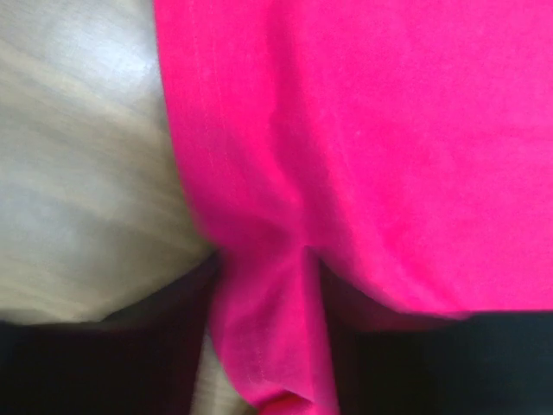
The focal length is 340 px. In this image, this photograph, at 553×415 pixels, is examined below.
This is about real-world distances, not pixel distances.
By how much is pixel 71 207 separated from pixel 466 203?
0.646ft

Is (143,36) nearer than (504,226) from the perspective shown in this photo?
Yes

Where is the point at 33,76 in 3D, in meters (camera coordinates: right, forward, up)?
(-0.086, 0.117, 0.047)

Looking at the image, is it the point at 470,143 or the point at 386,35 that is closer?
the point at 386,35

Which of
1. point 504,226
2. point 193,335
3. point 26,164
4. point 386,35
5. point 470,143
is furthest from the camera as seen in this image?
point 504,226

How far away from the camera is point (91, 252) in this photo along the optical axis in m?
0.138

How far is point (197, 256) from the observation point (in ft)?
0.498

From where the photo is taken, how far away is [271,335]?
16.6 cm

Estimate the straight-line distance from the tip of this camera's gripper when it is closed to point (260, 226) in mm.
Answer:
13

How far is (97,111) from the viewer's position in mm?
126

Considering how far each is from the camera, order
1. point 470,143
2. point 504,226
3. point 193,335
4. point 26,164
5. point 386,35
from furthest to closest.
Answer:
point 504,226 > point 470,143 > point 386,35 > point 26,164 > point 193,335

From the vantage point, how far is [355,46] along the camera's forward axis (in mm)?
149

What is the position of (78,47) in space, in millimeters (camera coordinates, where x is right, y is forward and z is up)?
(-71, 119, 58)

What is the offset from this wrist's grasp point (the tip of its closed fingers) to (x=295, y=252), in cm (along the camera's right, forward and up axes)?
(1.4, 1.2, -0.1)

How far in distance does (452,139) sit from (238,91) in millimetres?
116

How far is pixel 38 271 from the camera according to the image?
0.133 meters

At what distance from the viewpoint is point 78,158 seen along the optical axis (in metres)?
0.128

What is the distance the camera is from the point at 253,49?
136mm

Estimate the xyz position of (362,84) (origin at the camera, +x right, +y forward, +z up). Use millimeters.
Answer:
(38, 154, 58)

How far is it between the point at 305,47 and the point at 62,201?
0.378 feet

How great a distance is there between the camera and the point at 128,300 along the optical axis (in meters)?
0.147

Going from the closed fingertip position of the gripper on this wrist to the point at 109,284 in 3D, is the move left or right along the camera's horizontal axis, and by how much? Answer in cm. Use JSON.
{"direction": "left", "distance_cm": 6.6}

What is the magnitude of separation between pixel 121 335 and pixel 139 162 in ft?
0.324

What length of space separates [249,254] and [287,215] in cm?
2.5

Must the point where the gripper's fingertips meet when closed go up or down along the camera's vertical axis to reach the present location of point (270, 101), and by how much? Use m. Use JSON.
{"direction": "up", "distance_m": 0.065}

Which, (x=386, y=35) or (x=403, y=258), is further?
(x=403, y=258)

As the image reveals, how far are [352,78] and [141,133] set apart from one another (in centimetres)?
9.4
